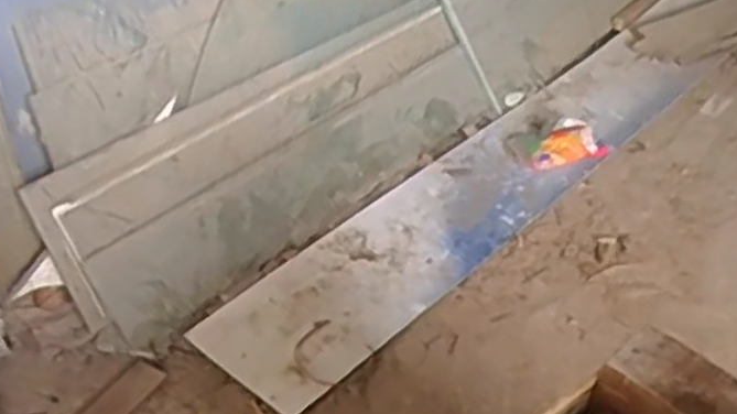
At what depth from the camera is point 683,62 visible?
1.806m

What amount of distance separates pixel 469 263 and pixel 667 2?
38.98 inches

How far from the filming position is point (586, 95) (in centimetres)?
168.4

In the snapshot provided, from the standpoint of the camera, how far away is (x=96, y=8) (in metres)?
1.135

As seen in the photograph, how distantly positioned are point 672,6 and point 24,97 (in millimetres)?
1436

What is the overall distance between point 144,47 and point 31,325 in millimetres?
427

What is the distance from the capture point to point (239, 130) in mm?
1288

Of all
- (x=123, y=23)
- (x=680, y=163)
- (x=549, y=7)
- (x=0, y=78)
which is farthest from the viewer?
(x=549, y=7)

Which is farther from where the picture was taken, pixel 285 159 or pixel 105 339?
pixel 285 159

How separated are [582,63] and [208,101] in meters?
0.876

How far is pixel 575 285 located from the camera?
1276 millimetres

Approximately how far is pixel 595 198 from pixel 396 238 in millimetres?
362

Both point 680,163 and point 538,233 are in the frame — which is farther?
point 680,163

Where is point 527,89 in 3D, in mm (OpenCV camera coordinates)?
(313, -231, 1668)

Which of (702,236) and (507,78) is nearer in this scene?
(702,236)

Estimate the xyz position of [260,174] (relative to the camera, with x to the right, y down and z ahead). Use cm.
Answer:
(-16.6, -5.0, 129.8)

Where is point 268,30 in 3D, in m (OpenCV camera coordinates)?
(-0.158, -0.279, 1.333)

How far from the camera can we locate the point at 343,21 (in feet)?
4.781

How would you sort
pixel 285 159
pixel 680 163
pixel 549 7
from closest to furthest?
pixel 285 159 → pixel 680 163 → pixel 549 7

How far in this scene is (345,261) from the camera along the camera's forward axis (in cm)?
129.8

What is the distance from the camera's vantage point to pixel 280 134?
52.51 inches

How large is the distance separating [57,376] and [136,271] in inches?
6.83

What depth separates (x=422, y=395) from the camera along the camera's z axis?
3.651ft
